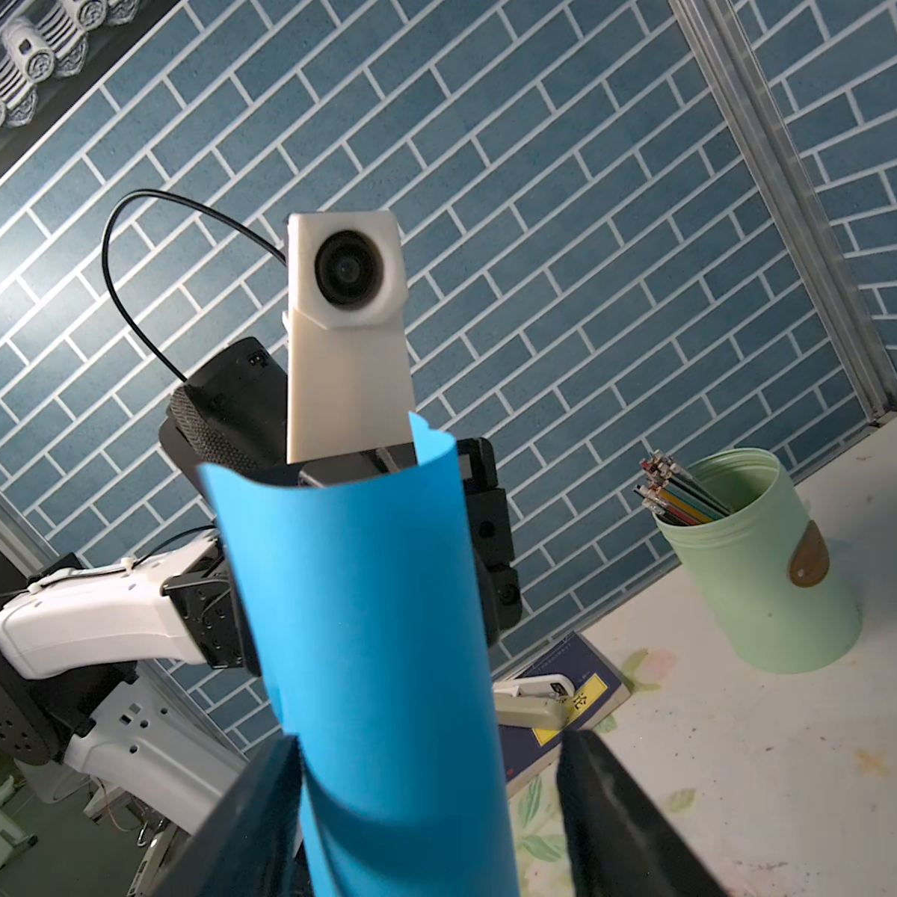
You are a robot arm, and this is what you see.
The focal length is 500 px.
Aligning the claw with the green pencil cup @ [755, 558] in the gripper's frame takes 26.7 cm to the right and 15.3 cm down.
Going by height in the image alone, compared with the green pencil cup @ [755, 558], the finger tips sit lower.
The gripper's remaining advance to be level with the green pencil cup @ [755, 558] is 26.8 cm.
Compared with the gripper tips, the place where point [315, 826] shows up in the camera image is lower.
